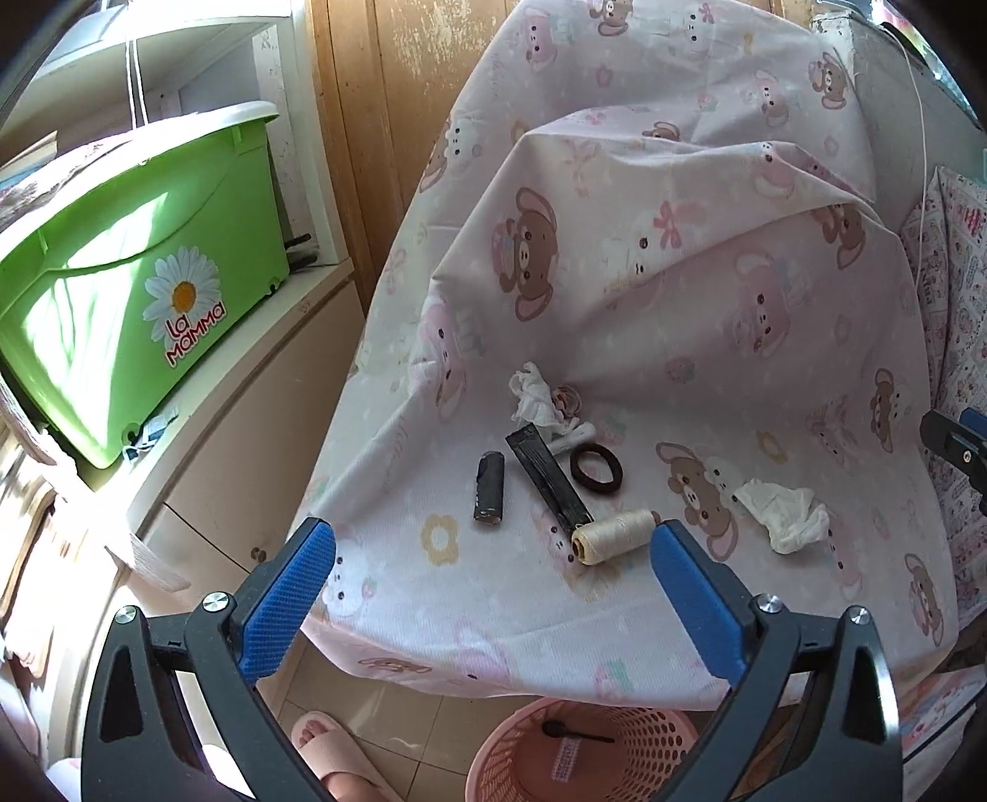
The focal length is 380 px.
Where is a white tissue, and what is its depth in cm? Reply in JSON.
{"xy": [536, 408], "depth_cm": 26.2}
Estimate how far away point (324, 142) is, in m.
0.482
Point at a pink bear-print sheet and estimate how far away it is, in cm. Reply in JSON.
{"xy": [652, 221], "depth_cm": 20.2}
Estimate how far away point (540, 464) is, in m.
0.241
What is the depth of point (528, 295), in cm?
27.6
